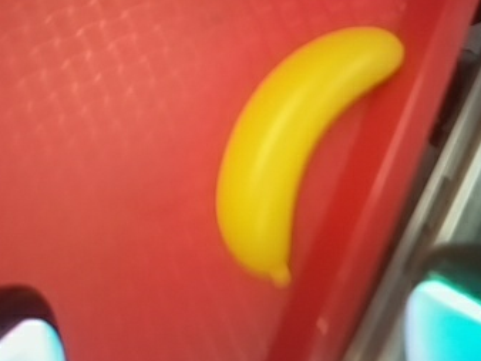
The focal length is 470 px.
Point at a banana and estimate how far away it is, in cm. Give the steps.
Pixel: (309, 90)
Edge pixels: (234, 256), (352, 27)
Size in the image = √((352 - 234)² + (256 - 27)²) = 258 px
Real size ≈ 8.2 cm
Distance = focal length · real size / size in the image = 470 · 8.2 / 258 = 14.9 cm
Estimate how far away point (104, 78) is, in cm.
16.0
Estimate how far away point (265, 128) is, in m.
0.144
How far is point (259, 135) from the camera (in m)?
0.145
